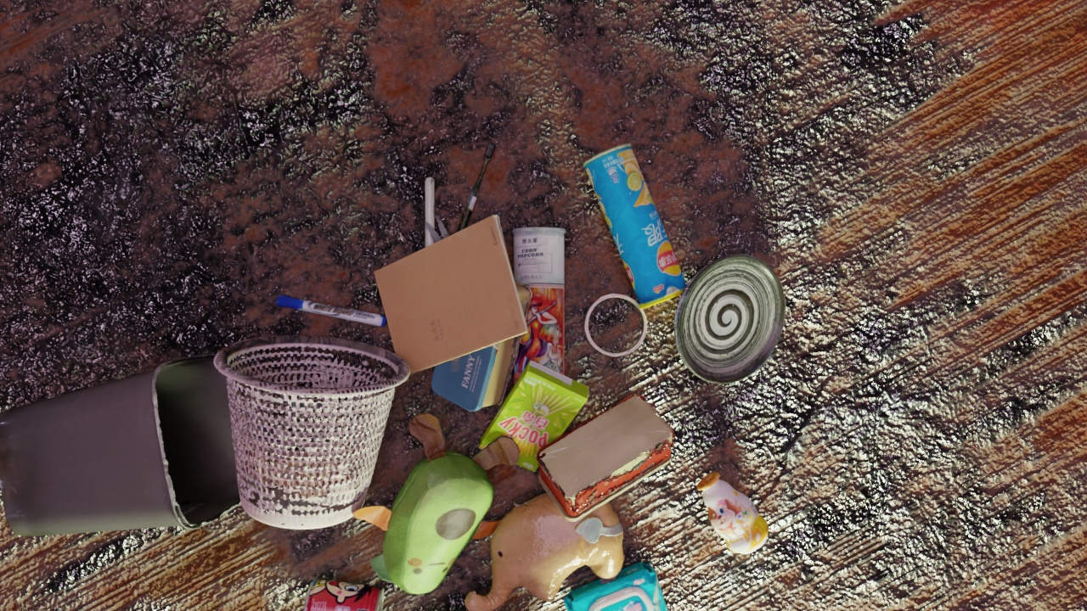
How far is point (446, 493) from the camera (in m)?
0.95
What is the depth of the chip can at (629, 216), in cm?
103.7
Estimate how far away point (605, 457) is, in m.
0.95
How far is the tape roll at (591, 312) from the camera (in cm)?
106.3
